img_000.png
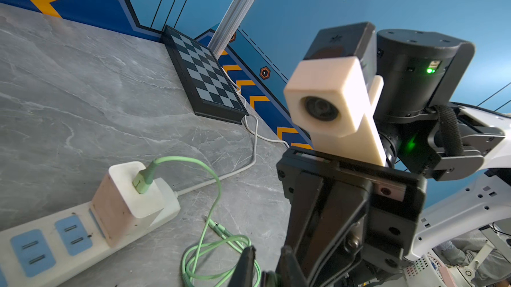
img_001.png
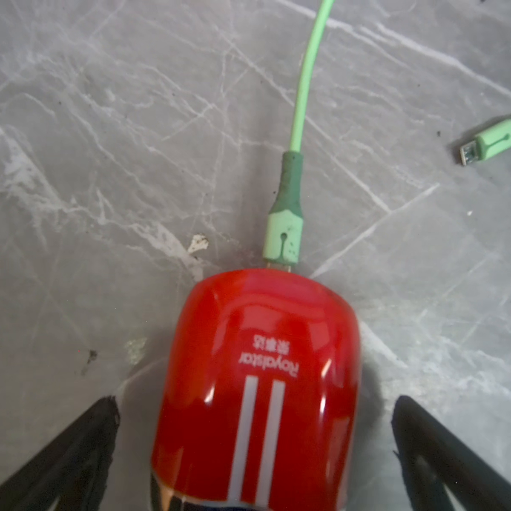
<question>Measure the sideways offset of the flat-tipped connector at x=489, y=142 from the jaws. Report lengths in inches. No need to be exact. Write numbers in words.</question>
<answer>Right: three inches.</answer>
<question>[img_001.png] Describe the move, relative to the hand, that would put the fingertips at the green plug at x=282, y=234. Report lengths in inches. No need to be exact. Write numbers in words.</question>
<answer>Right: zero inches; up: two inches; forward: one inch.</answer>
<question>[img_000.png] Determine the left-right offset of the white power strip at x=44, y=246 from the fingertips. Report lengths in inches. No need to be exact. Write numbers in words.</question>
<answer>Left: seven inches.</answer>
